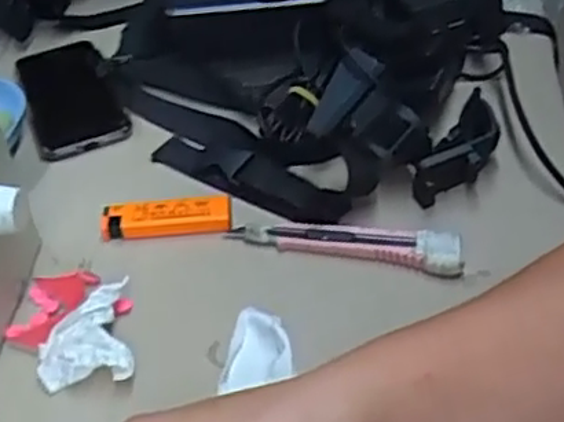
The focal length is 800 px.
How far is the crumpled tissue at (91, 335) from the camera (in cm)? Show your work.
Opposite edges: (125, 276), (125, 380)
Physical span parallel to the image plane ≈ 5.6 cm
Apparent span = 380 - 276 = 104 px
Depth = focal length * physical span / apparent span = 800 * 5.6 / 104 = 43.1 cm
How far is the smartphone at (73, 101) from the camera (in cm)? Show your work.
Opposite edges: (58, 47), (91, 150)
Physical span parallel to the image plane ≈ 8.6 cm
Apparent span = sqrt((91 - 58)^2 + (150 - 47)^2) = 108 px
Depth = focal length * physical span / apparent span = 800 * 8.6 / 108 = 63.7 cm
